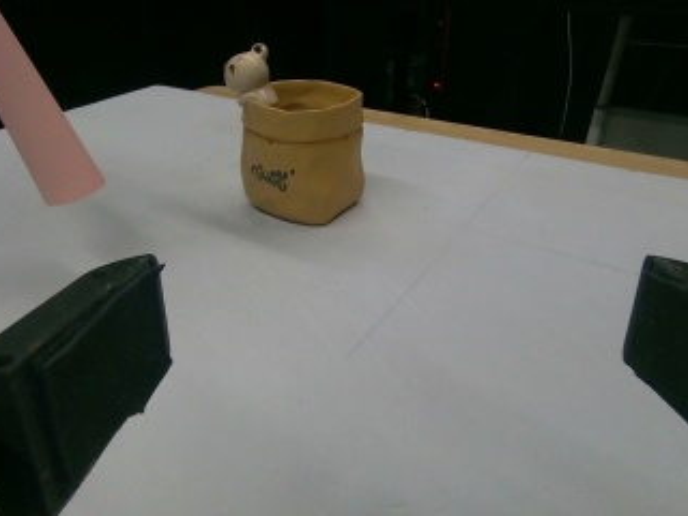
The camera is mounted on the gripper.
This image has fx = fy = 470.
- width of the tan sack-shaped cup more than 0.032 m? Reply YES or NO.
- YES.
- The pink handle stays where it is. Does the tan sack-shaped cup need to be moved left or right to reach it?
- Left.
